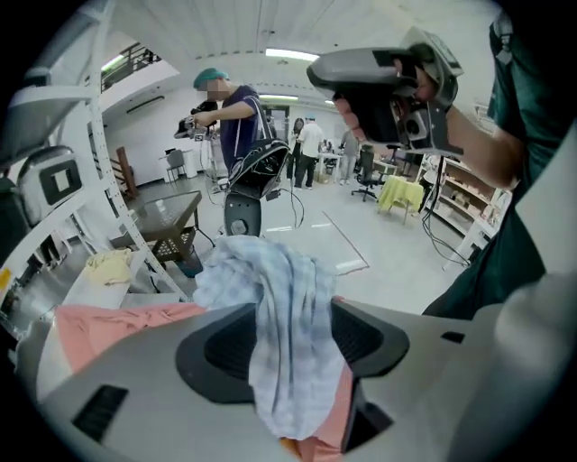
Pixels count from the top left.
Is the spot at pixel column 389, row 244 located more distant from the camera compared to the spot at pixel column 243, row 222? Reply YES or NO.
YES.
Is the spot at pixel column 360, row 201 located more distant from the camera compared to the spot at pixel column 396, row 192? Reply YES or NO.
YES.
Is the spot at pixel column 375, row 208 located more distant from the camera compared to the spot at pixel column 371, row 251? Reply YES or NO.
YES.
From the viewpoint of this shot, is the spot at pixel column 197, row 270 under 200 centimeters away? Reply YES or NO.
YES.
